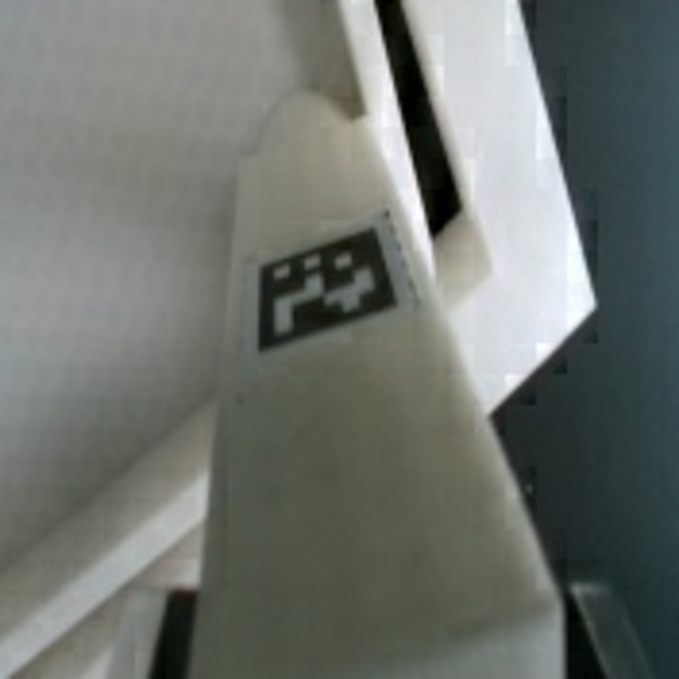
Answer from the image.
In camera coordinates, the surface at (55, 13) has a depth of 153 millimeters.
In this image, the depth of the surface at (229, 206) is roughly 168 millimeters.
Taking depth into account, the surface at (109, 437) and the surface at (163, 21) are 71 millimeters apart.
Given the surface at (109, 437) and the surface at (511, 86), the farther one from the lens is the surface at (109, 437).
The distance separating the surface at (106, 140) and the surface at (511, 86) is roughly 104 millimeters.
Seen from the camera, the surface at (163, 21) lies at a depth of 156 millimeters.
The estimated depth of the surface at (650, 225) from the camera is 183 millimeters.
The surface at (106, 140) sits 161 millimeters from the camera.
